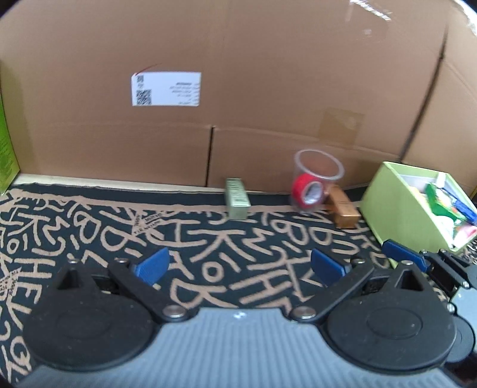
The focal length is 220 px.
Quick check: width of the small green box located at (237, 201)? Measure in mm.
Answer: 27 mm
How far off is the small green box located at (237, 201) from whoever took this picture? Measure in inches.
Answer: 10.4 in
